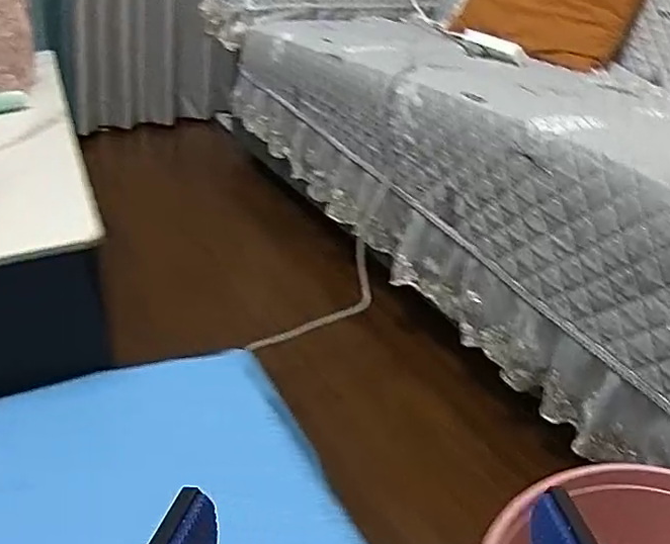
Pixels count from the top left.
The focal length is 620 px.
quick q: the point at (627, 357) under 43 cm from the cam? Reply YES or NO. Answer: NO
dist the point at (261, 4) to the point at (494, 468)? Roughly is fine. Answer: 138 cm
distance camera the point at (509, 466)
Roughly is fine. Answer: 79 cm
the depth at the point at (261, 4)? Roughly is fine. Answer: 162 cm
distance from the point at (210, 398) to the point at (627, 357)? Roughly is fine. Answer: 47 cm
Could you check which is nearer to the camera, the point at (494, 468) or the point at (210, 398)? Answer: the point at (210, 398)
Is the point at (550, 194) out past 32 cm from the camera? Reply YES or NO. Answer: YES
